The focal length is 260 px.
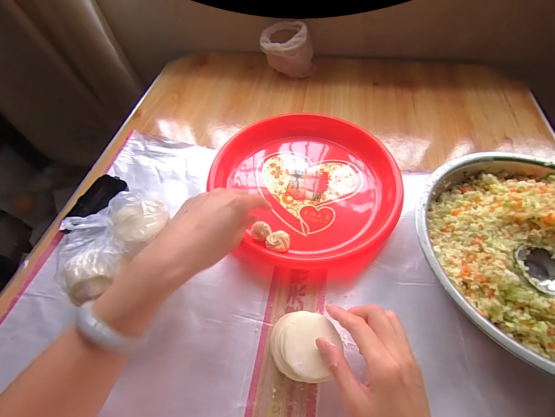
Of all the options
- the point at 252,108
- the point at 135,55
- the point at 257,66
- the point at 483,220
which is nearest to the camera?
the point at 483,220

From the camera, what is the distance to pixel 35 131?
84.4 centimetres

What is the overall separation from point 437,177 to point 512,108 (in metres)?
0.372

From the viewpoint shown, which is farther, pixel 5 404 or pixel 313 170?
pixel 313 170

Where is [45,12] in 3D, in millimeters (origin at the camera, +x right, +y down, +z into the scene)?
(-537, -454, 604)

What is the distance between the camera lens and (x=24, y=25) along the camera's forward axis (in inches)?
24.55

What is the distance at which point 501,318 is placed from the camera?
0.873 feet

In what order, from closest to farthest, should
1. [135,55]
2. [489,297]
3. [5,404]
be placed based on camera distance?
[5,404]
[489,297]
[135,55]

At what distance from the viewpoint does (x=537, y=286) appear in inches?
10.49

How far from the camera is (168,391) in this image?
291 millimetres

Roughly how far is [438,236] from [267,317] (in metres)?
0.241

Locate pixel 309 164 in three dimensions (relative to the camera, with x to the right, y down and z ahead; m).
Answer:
(0.058, -0.079, 0.467)

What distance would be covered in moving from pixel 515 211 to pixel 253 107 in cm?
48.3

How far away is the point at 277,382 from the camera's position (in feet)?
0.962

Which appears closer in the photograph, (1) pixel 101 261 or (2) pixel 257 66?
(1) pixel 101 261

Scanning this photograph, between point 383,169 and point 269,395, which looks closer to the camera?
point 269,395

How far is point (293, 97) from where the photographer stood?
58.7 centimetres

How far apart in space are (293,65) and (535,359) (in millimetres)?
613

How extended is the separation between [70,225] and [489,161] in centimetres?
55.1

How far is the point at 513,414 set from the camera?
0.271 meters

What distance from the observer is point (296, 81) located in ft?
2.023

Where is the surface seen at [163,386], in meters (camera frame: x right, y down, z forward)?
(-0.127, 0.200, 0.293)

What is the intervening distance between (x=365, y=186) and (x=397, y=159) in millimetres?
99
